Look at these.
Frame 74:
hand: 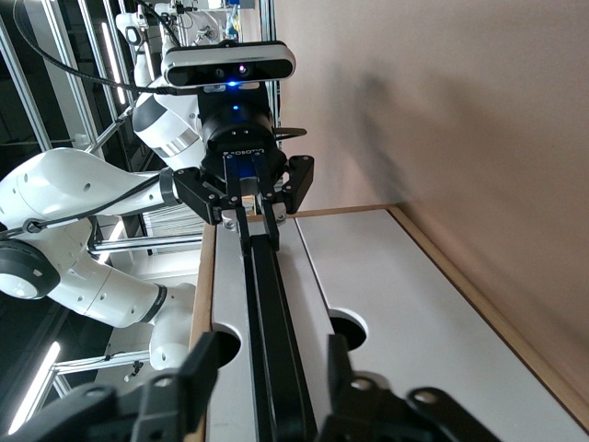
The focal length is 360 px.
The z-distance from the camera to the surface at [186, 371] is 12.4 cm.
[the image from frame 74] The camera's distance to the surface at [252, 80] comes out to 32.6 cm.
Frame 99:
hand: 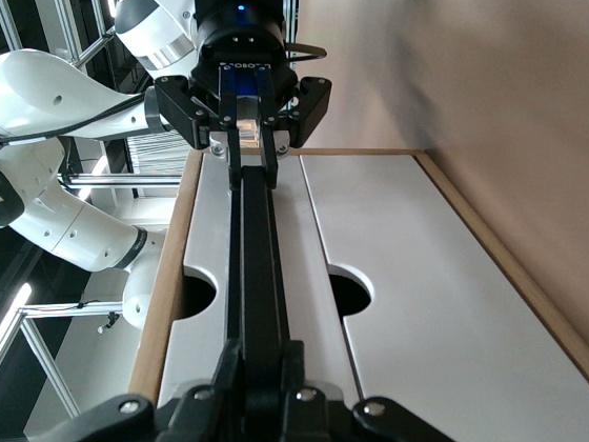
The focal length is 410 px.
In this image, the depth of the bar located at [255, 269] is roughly 18.0 cm.
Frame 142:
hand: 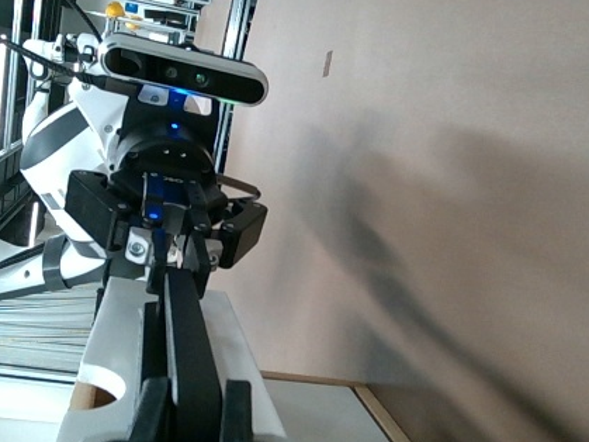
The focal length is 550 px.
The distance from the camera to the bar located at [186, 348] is 16.4 cm.
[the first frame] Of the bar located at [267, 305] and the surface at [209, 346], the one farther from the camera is the bar located at [267, 305].
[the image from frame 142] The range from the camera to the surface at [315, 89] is 66.8 cm.
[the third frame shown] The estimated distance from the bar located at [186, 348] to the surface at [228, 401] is 2.8 cm.
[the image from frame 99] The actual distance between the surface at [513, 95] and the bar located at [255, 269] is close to 18.5 cm.
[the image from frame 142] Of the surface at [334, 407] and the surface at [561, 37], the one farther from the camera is the surface at [334, 407].
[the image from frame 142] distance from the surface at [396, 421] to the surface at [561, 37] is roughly 24.8 cm
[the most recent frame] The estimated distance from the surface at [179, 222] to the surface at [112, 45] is 10.3 cm.
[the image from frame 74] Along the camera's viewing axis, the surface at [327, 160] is 66.0 cm out.
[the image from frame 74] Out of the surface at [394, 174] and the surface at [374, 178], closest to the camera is the surface at [394, 174].
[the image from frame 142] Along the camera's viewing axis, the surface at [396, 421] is 36.8 cm out.
